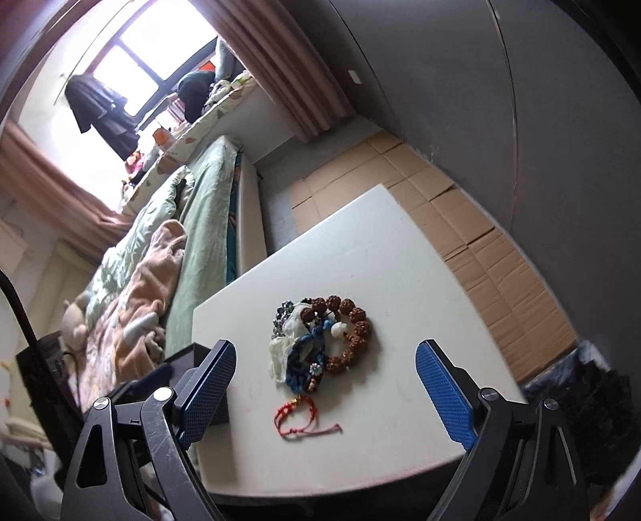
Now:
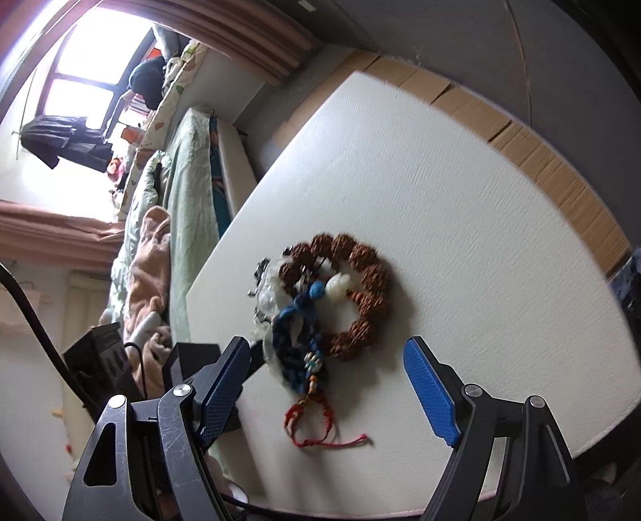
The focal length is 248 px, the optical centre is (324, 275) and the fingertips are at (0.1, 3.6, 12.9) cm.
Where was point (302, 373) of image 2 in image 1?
[302, 378]
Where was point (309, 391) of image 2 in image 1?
[308, 389]
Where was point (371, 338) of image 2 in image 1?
[352, 362]
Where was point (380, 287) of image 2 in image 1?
[365, 333]
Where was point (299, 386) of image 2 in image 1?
[298, 387]
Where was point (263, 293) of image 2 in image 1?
[287, 322]
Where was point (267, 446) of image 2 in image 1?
[251, 436]
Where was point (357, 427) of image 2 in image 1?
[332, 420]
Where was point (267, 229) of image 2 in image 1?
[289, 281]
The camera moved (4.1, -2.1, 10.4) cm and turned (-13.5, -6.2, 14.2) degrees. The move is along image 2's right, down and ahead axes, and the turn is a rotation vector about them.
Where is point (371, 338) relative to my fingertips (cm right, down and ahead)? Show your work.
In image 1: (352, 362)
Lens distortion: small
With the camera's turn undone = (352, 362) rotated by (13.5, 6.2, -14.2) degrees = (390, 290)
Parallax in y = 290 - 338 = -48 px
Pixels from centre = 290 - 275 = 15 px
Depth = (focal length × move down - pixels from centre × move ahead) / parallax = (248 × (-2.1) - 15 × 10.4) / (-48) = (-520.8 - 156) / (-48) = -676.8 / (-48) = 14.1 cm
Right of the camera ≈ 2.8 cm
Down from the camera ≈ 3.7 cm
Offset = (right, down, depth) - fingertips = (2.8, 3.7, 14.1) - (0.1, 3.6, 12.9) = (2.7, 0.1, 1.2) cm
Is that point where the fingertips would close? maybe
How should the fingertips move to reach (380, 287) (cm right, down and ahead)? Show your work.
In image 1: (365, 333)
Lens distortion: small
With the camera's turn undone = (365, 333) rotated by (13.5, 6.2, -14.2) degrees = (398, 260)
Parallax in y = 260 - 287 = -27 px
Pixels from centre = 260 - 275 = -15 px
Depth = (focal length × move down - pixels from centre × move ahead) / parallax = (248 × (-2.1) - (-15) × 10.4) / (-27) = (-520.8 - (-156)) / (-27) = -364.8 / (-27) = 13.5 cm
Right of the camera = (x - centre x) × depth / focal length = (380 - 324) × 13.5 / 248 = 3.0 cm
Down from the camera = (y - centre y) × depth / focal length = (287 - 275) × 13.5 / 248 = 0.7 cm
Offset = (right, down, depth) - fingertips = (3.0, 0.7, 13.5) - (0.1, 3.6, 12.9) = (2.9, -2.9, 0.6) cm
Is that point where the fingertips would close? no
